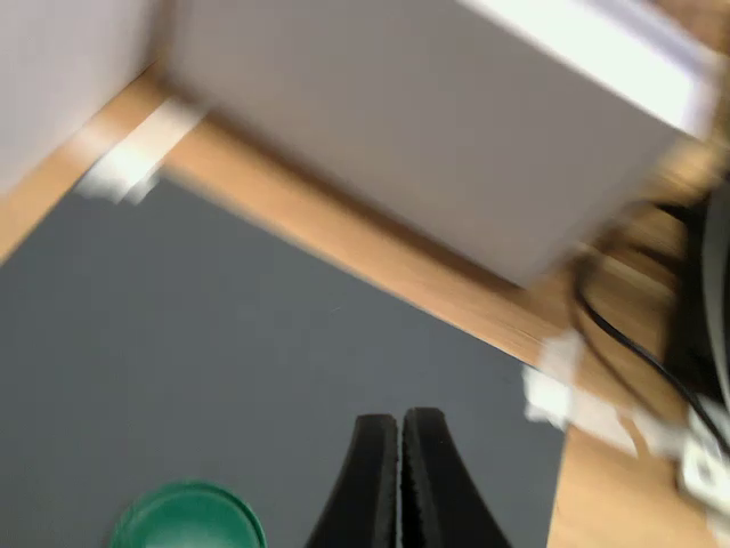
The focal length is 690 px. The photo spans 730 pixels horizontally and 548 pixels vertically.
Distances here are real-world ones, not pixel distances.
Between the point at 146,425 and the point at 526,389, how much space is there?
25.9cm

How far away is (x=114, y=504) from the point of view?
1.262ft

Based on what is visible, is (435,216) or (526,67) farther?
(435,216)

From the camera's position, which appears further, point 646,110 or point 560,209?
point 560,209

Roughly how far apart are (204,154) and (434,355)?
0.226 meters

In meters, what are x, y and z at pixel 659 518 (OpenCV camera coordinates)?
(0.198, 0.165, 0.472)

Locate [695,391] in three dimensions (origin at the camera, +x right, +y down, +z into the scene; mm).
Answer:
(244, 87, 517)

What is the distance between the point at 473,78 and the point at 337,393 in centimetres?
21.8

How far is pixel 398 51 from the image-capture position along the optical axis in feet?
1.432

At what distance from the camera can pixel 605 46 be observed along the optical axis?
1.364 feet

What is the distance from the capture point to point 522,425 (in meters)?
0.482

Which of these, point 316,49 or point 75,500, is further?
point 316,49

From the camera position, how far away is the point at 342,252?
514 mm

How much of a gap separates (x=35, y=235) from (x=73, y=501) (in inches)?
6.80

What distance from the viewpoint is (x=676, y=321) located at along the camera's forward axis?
22.10 inches

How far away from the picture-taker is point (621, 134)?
0.409m

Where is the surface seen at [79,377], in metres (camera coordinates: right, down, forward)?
(-0.170, 0.061, 0.414)

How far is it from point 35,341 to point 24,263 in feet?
0.180

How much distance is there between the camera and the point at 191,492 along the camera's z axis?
39.6 centimetres

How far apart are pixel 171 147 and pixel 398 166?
0.553ft

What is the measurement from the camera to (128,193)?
1.592 ft
